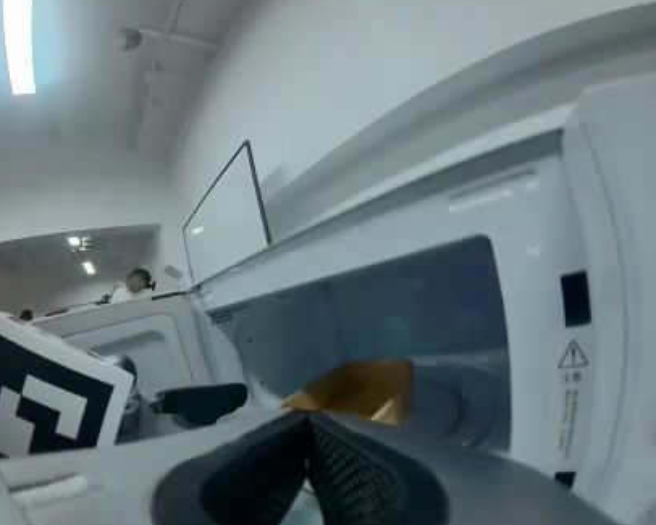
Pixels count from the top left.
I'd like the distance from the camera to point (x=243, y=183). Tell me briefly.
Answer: Roughly 114.3 cm from the viewpoint.
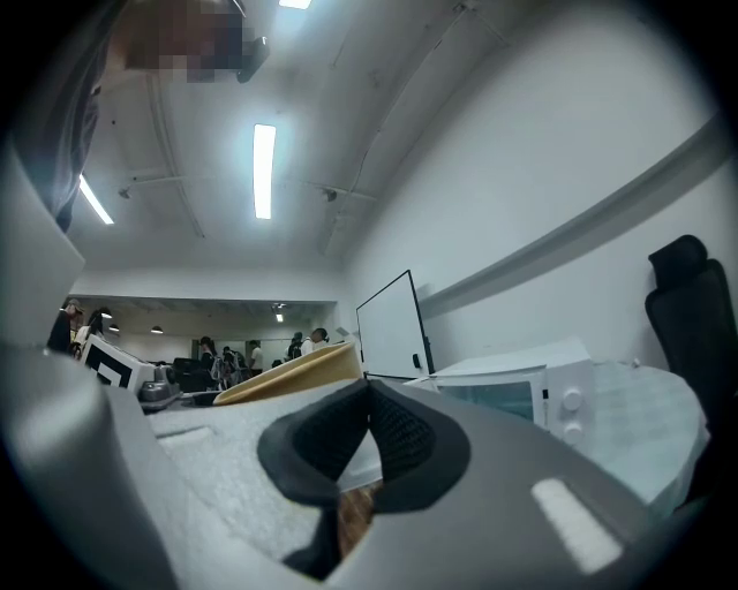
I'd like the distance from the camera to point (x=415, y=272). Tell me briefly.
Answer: Roughly 163.5 cm from the viewpoint.
